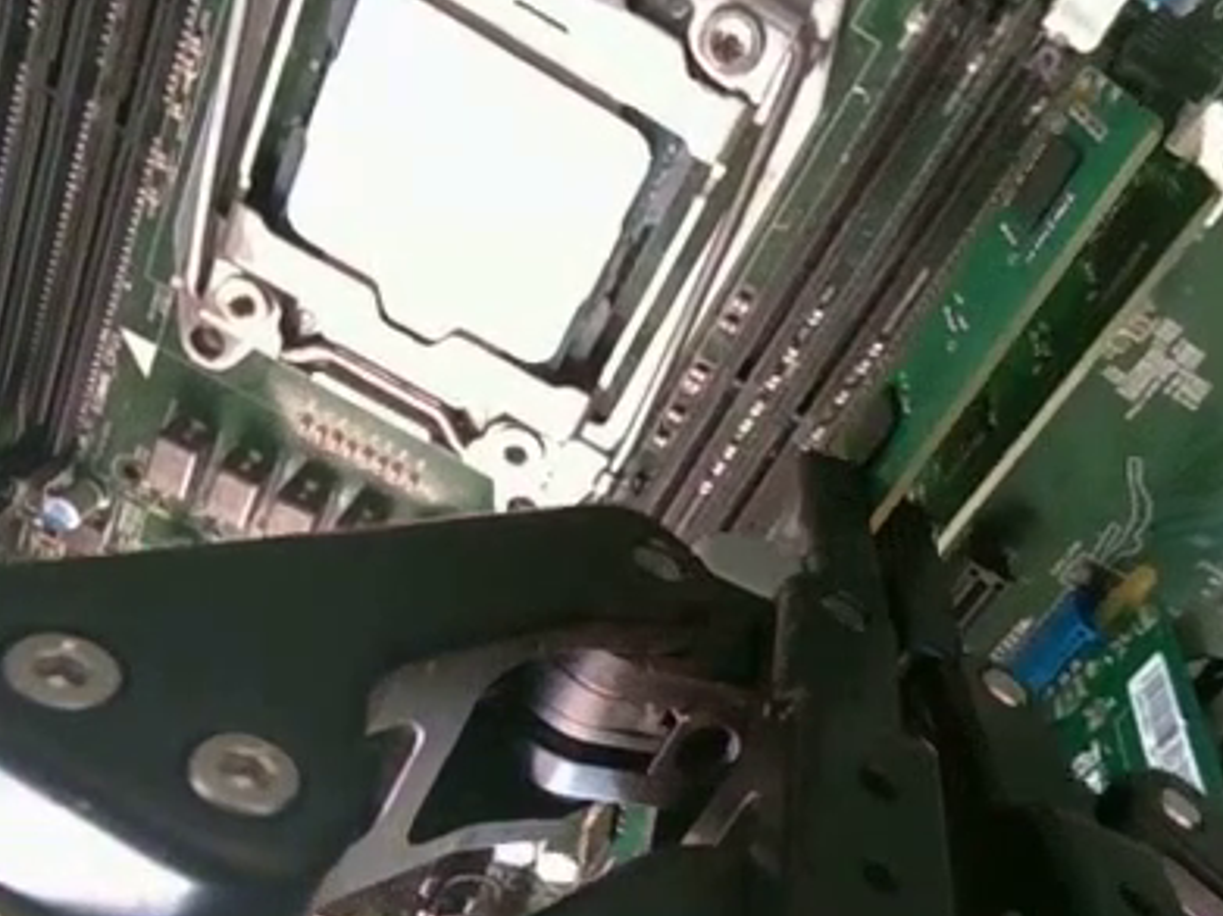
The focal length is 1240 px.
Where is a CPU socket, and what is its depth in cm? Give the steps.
Pixel: (523, 123)
Edges: (227, 107), (749, 239)
Span in pixels = √((749 − 227)² + (239 − 107)²) = 538 px
Actual span ≈ 7.6 cm
Distance from the camera = focal length × actual span ÷ span in pixels = 1240 × 7.6 ÷ 538 = 17.5 cm
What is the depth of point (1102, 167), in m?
0.144
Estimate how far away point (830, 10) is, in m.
0.159
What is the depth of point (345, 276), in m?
0.181
